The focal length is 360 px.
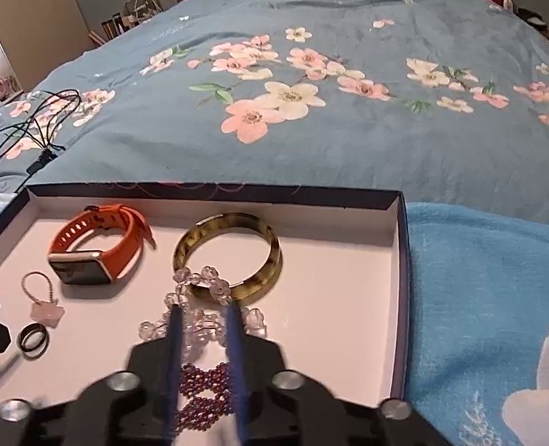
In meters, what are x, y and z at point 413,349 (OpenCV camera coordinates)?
(0.066, 0.056, 0.147)

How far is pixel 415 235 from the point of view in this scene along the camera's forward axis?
0.190 metres

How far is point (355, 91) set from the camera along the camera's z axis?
1.595 ft

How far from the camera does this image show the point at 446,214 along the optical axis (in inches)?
7.57

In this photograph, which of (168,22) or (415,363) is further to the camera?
(168,22)

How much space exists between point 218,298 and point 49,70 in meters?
2.668

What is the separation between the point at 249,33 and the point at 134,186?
0.614 m

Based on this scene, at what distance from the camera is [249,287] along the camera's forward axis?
177mm

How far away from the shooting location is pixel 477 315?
151mm

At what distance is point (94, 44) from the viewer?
2340 mm

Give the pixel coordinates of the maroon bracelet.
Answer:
(203,390)

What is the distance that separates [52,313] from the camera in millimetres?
182

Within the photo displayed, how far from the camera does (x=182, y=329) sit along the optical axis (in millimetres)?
101

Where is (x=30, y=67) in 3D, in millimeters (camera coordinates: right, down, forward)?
(-1625, -1113, 1848)

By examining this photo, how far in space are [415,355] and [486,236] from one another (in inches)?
3.30

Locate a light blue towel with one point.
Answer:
(517, 318)

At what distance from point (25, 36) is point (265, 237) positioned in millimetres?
2600

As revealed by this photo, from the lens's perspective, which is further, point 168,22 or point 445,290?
point 168,22

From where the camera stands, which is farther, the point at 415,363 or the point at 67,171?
the point at 67,171

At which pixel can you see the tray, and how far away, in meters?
(362,255), 0.191 meters
